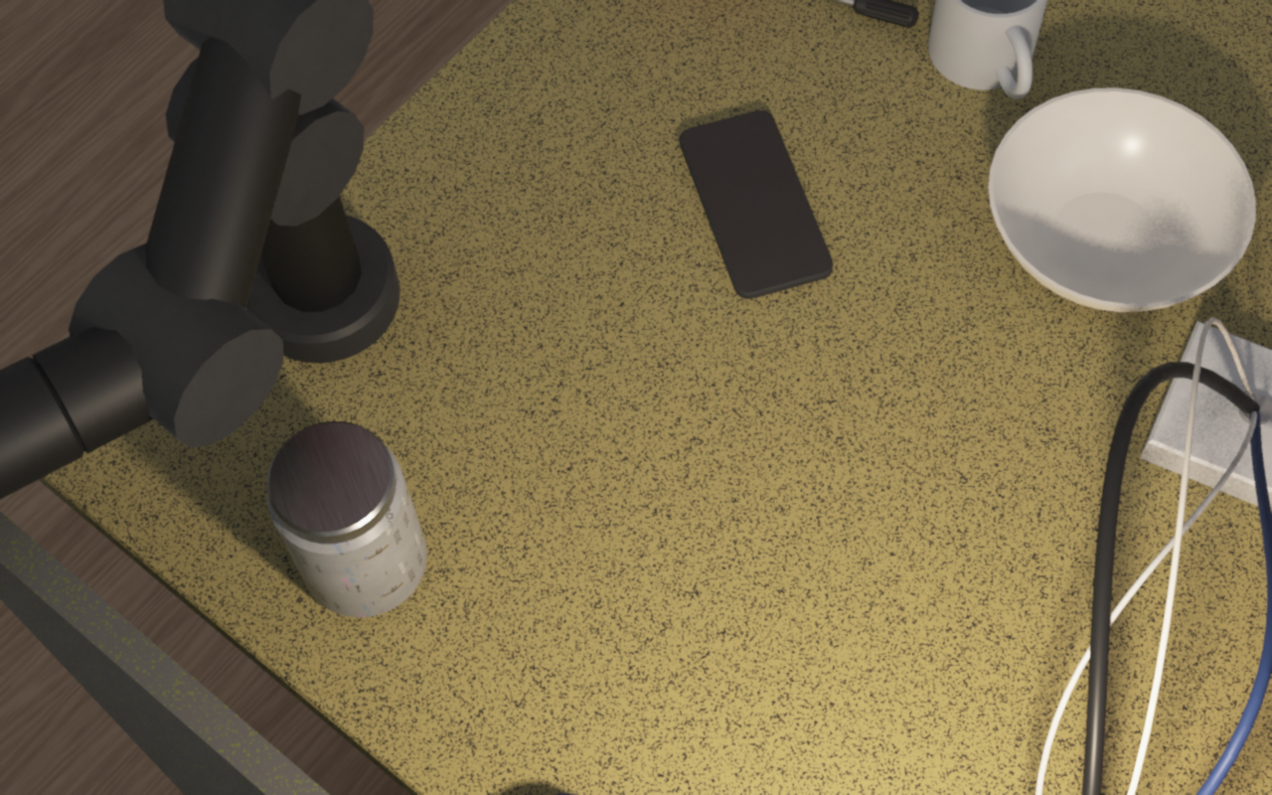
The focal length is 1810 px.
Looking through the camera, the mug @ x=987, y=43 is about 1.3 m away.
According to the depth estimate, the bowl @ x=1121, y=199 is 1.3 m from the camera.
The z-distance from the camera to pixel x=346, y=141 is 1.1 m.
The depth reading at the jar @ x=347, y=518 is 1.0 m.
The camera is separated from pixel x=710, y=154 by 1.3 m.
